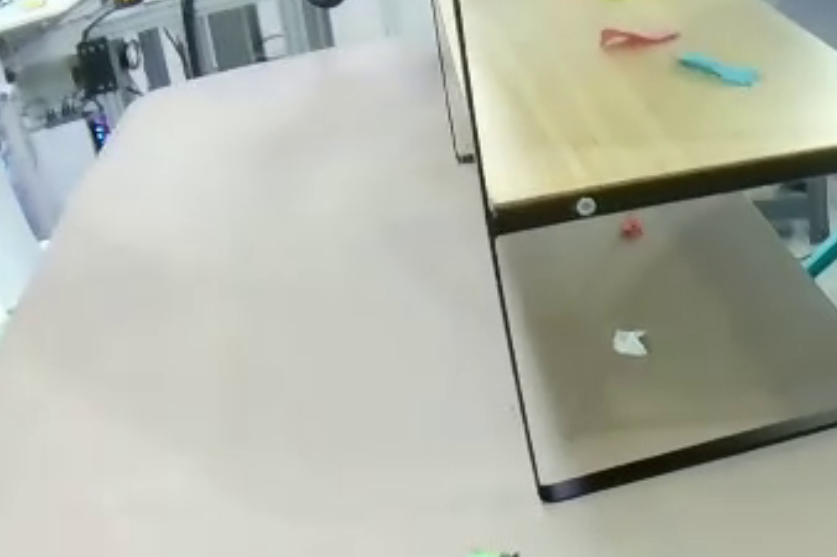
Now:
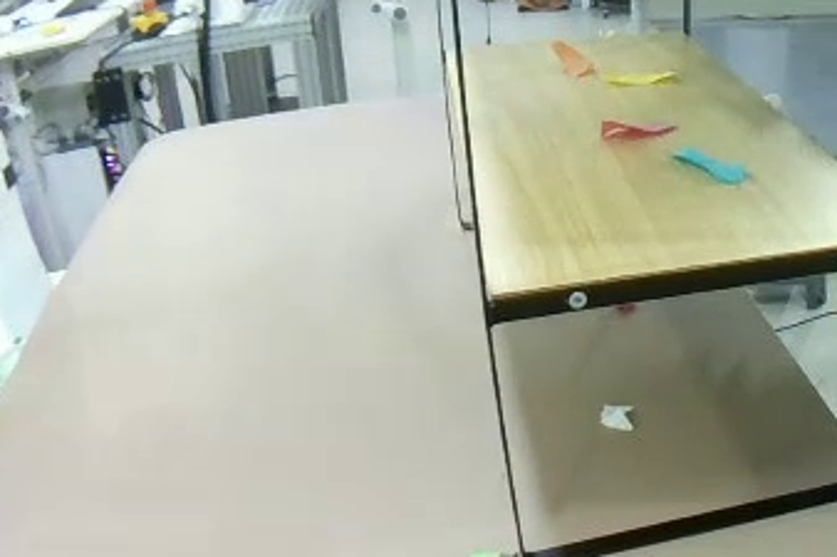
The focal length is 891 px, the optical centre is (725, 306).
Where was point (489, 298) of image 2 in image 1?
[491, 209]
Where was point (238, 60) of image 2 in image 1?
[224, 21]
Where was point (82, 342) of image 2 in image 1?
[72, 302]
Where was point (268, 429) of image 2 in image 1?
[265, 375]
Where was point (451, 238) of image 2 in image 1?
[450, 169]
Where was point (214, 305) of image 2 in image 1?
[205, 254]
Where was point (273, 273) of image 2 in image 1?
[265, 218]
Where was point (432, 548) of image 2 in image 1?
[441, 486]
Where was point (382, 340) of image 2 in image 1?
[380, 277]
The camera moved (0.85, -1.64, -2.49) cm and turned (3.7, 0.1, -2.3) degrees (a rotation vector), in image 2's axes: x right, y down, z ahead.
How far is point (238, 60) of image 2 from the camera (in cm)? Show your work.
Match in image 1: (224, 21)
Lens distortion: too large to triangulate
Depth by eye ≈ 234.6 cm
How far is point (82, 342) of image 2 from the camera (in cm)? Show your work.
Match in image 1: (72, 302)
Lens distortion: too large to triangulate
Depth by eye ≈ 58.4 cm
